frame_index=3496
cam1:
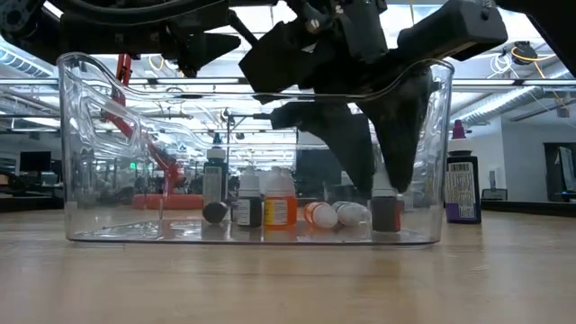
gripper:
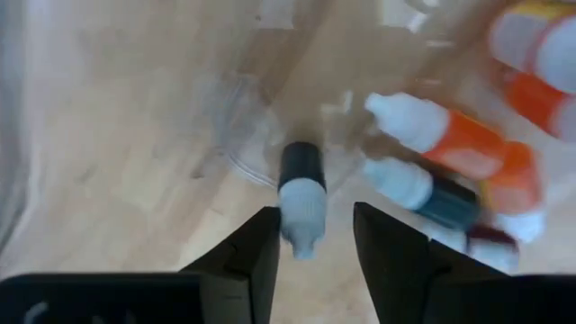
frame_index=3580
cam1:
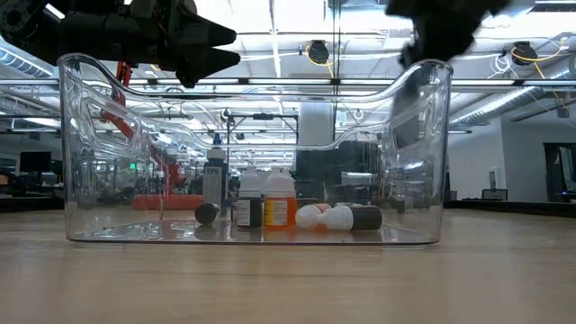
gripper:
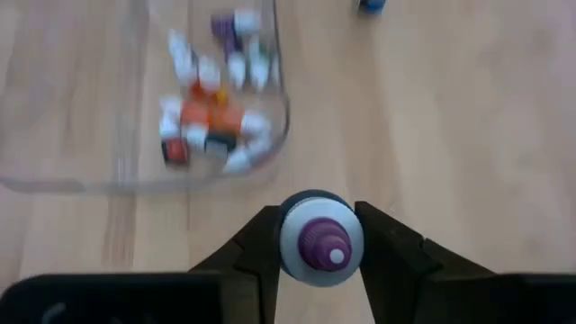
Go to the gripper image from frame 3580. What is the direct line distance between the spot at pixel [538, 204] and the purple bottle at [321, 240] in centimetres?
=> 26.0
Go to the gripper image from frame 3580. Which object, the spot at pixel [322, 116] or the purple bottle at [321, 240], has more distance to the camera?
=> spot at pixel [322, 116]
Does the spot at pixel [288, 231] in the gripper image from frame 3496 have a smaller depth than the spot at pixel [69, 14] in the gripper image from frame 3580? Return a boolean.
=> True
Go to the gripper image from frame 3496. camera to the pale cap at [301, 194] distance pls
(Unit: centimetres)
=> 10.0
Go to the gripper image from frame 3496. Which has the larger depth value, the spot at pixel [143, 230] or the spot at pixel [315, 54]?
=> spot at pixel [143, 230]
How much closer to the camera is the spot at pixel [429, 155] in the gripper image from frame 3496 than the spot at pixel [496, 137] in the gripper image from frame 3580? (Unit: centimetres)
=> 15.7
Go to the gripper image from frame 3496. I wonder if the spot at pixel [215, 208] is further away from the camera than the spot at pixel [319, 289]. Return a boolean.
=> False
